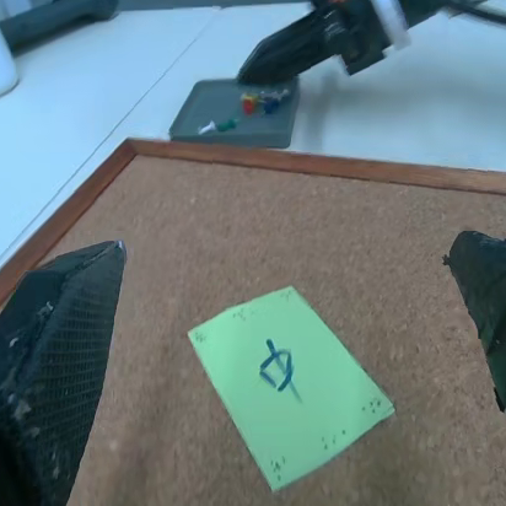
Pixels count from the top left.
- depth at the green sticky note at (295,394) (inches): 7.2
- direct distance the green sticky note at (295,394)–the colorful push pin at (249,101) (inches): 10.0
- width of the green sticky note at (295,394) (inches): 2.1
